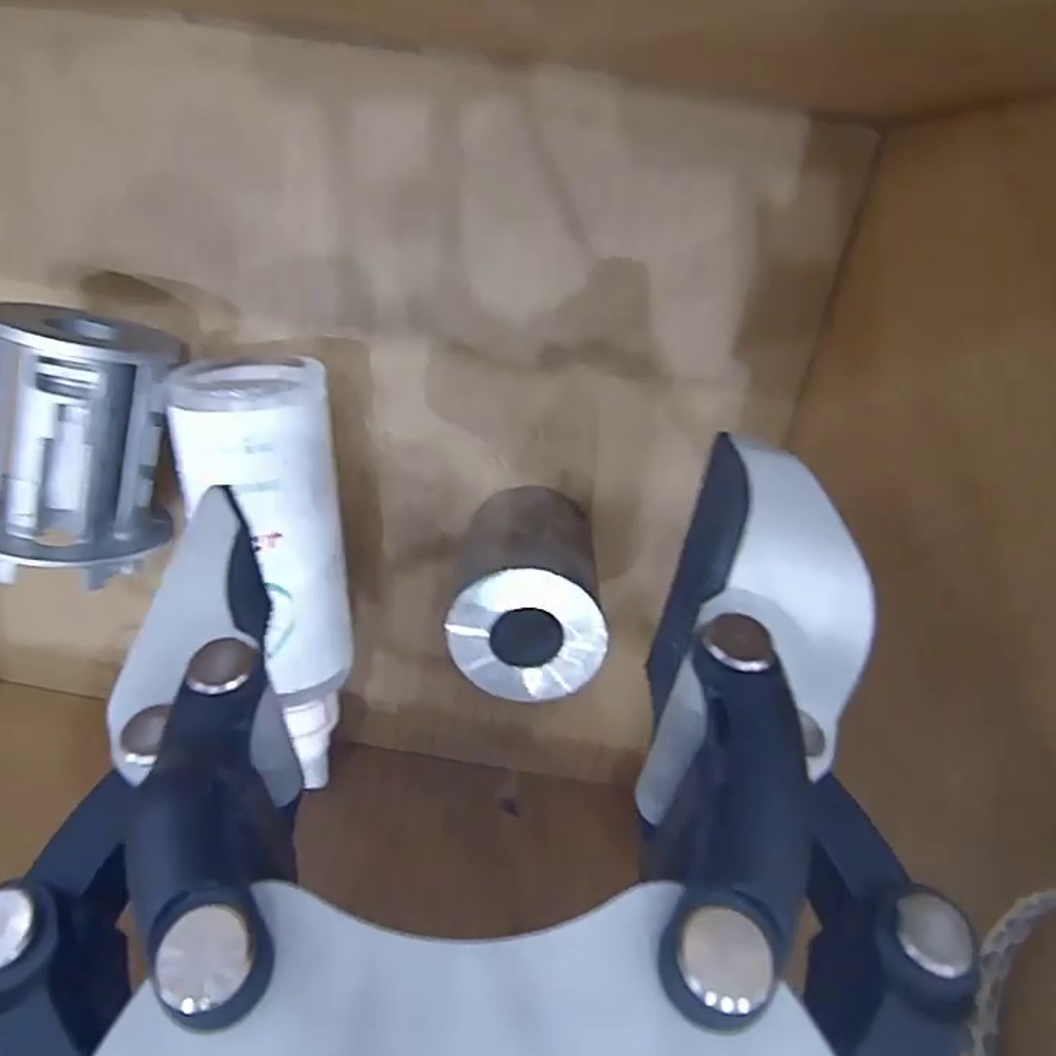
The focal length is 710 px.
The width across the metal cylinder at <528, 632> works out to 1.4 in.
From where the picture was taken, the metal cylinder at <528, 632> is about 6.5 in away.
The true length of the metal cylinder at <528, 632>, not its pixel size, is 2.2 in.
